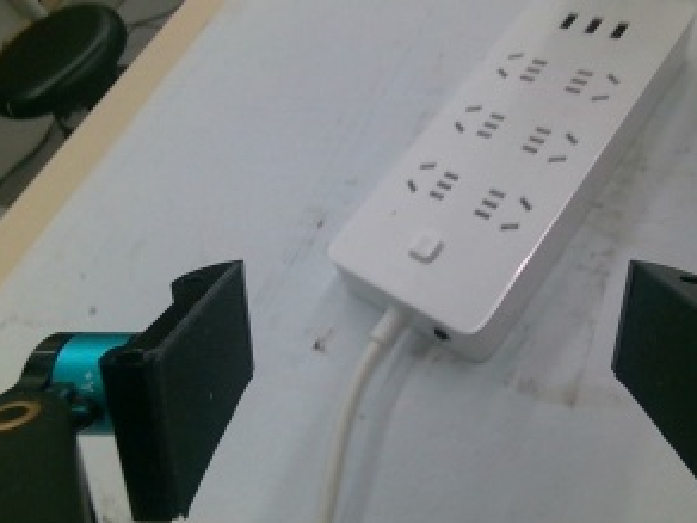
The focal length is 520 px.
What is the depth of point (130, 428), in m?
0.073
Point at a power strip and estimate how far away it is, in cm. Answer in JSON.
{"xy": [454, 237], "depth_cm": 23.1}
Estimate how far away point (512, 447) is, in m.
0.209
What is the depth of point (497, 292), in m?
0.212
